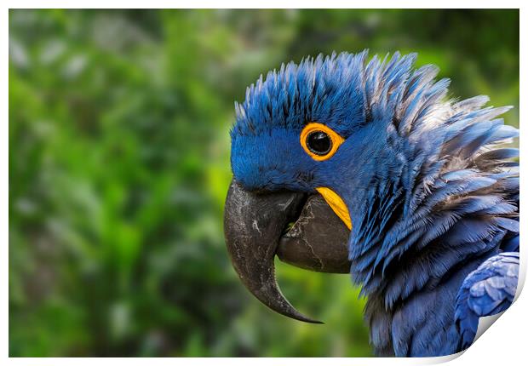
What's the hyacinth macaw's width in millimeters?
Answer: 180 mm
